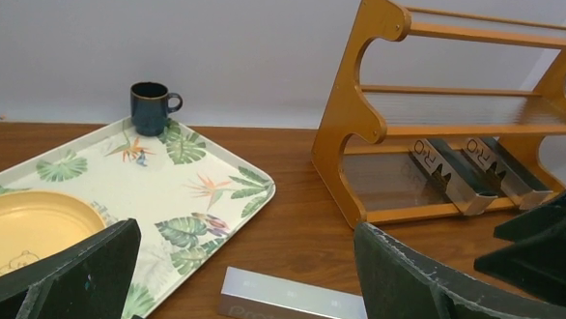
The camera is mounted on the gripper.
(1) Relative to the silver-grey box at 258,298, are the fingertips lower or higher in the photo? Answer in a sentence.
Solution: The fingertips are higher in the photo.
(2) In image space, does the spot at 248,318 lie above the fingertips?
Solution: No.
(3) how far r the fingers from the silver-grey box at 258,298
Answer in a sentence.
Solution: The silver-grey box at 258,298 lies roughly 29.5 centimetres from the fingertips.
